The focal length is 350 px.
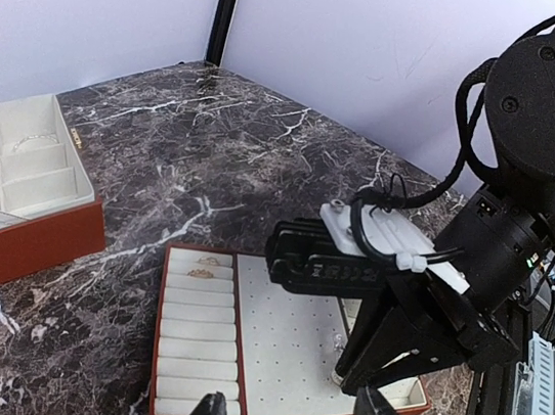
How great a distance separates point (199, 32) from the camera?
0.750 m

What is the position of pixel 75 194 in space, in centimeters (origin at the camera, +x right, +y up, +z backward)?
(-20.9, 1.5, -32.3)

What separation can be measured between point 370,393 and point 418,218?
439 mm

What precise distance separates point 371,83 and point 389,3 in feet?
0.566

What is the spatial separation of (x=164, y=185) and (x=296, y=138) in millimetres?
254

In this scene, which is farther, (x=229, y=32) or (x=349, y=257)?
(x=229, y=32)

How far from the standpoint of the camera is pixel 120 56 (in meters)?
0.602

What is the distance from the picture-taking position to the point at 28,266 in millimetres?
242

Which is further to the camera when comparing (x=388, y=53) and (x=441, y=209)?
(x=388, y=53)

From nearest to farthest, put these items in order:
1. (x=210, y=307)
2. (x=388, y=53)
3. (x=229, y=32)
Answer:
(x=210, y=307) < (x=388, y=53) < (x=229, y=32)

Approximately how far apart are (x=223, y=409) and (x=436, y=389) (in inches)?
10.65

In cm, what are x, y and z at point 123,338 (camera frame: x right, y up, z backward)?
(-11.8, -9.9, -23.8)

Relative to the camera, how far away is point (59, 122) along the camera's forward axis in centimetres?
34.1

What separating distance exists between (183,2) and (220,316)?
680mm

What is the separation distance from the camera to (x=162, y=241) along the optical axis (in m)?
0.324

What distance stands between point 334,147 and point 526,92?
48.5 cm

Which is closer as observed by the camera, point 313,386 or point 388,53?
point 313,386

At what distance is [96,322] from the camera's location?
9.43 inches

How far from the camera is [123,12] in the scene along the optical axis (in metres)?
0.545

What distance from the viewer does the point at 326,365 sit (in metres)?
0.243

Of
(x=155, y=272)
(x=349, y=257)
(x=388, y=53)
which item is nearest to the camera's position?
(x=349, y=257)

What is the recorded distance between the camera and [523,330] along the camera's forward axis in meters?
0.355

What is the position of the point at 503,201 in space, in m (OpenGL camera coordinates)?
(0.119, 0.004, -0.160)
